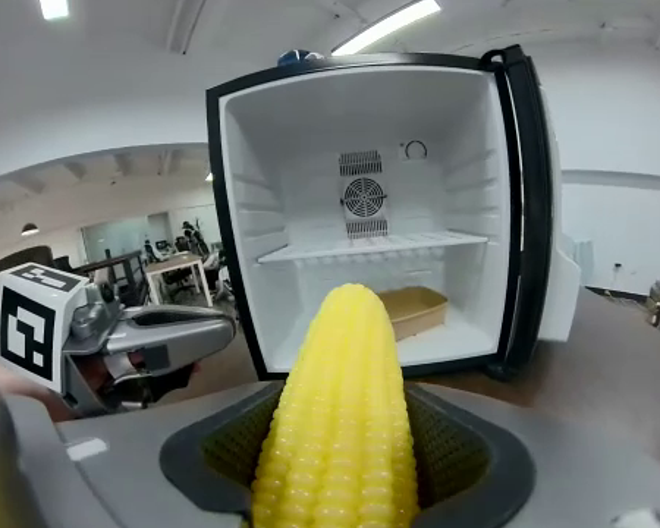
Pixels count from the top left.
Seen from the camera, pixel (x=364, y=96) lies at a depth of 29.1 cm.
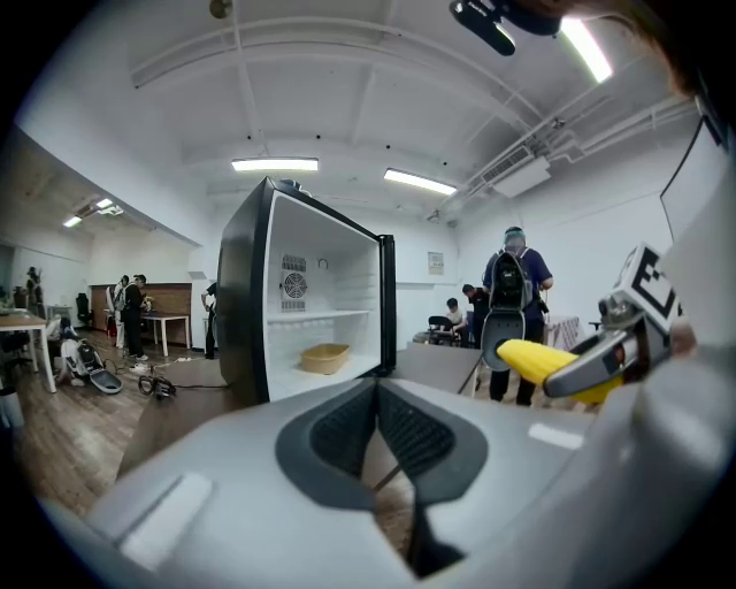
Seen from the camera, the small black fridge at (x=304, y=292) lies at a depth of 58.5 cm.
